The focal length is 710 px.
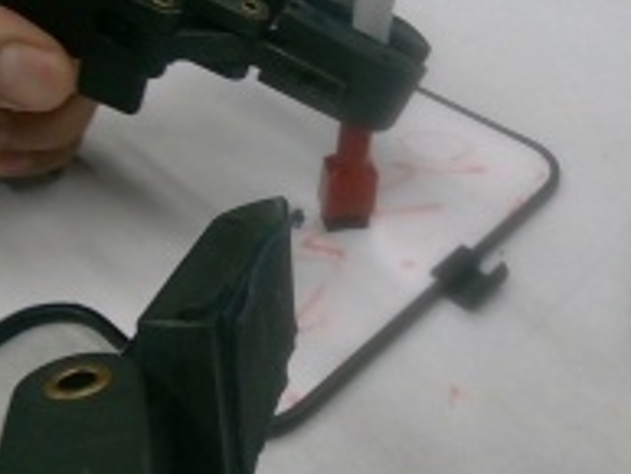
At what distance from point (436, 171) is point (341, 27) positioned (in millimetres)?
86

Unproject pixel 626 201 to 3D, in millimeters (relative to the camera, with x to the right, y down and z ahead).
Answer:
(114, -13, 248)

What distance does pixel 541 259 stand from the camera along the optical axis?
0.228 m

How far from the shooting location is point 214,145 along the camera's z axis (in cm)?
27.2

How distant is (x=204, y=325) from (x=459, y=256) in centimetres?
15.9

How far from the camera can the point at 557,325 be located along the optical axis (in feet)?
0.684

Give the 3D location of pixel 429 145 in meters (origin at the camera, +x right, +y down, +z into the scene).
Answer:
(0.044, -0.035, 0.268)

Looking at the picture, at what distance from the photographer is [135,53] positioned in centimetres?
17.4

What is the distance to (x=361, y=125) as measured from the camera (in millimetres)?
196

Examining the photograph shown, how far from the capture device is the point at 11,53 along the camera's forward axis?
0.171 m

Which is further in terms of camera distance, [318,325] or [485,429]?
[318,325]

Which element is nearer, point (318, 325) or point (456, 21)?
point (318, 325)

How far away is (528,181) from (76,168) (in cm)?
16.2

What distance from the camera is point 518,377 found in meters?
0.196

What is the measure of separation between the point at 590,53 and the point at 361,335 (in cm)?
20.2

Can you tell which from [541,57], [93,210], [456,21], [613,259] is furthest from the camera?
[456,21]

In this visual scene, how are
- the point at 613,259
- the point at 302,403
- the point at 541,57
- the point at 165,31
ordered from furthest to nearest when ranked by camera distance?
the point at 541,57 > the point at 613,259 > the point at 302,403 > the point at 165,31

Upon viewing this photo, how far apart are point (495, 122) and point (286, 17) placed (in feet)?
0.407

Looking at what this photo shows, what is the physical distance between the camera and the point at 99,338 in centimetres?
21.2

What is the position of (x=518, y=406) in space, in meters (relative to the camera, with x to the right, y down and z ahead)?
(0.056, 0.047, 0.189)

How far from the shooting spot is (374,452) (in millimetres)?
182
